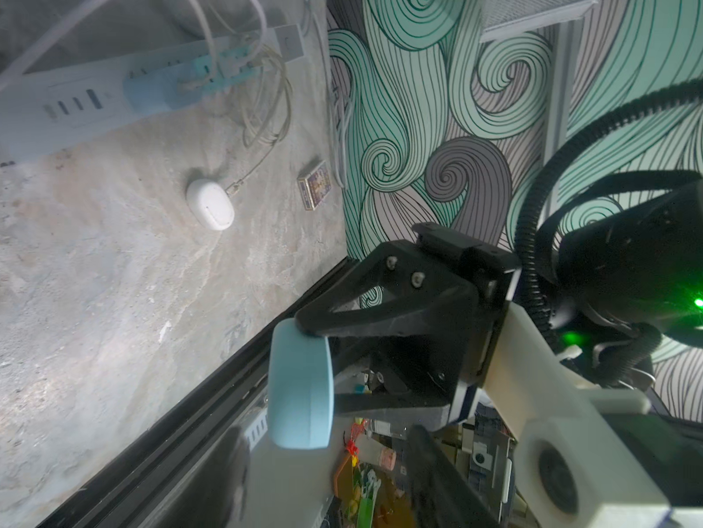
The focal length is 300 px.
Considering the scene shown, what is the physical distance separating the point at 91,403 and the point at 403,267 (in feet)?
0.968

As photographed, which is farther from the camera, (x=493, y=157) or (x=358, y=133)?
(x=358, y=133)

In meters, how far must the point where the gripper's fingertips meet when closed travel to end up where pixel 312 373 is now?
0.023

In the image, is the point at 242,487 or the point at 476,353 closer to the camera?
the point at 242,487

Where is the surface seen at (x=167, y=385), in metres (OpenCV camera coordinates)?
(-0.206, 0.126, 0.309)

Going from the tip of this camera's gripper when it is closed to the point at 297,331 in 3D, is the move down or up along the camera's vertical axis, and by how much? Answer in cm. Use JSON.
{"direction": "up", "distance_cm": 2.4}

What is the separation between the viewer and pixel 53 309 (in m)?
0.215

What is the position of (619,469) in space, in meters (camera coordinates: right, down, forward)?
(0.082, 0.059, 0.097)

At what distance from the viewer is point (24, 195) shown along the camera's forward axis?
0.646ft

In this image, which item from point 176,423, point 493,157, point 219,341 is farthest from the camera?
point 493,157

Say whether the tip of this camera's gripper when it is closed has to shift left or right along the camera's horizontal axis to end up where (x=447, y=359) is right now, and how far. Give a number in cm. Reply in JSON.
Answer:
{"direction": "right", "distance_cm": 5.9}

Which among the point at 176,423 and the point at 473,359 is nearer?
the point at 473,359

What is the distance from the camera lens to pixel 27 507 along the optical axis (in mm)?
205

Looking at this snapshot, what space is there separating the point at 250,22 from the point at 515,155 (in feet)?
1.726

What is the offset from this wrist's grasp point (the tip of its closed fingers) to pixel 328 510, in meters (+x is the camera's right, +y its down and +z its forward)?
(-0.050, 0.514, 0.619)

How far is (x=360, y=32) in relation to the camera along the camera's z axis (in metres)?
0.649

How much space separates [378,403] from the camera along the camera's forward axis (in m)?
0.153

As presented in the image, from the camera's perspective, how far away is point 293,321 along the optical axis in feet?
0.452

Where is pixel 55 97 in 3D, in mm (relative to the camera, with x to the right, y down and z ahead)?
(-206, -109, 189)

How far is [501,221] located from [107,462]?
73.8 centimetres

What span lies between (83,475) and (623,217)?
1.442 ft

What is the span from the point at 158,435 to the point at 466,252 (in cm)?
35.6

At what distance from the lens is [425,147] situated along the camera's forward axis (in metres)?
0.676

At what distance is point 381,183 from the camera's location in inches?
28.91

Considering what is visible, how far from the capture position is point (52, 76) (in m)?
0.188

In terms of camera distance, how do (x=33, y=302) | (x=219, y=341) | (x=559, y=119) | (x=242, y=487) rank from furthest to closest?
(x=559, y=119)
(x=219, y=341)
(x=33, y=302)
(x=242, y=487)
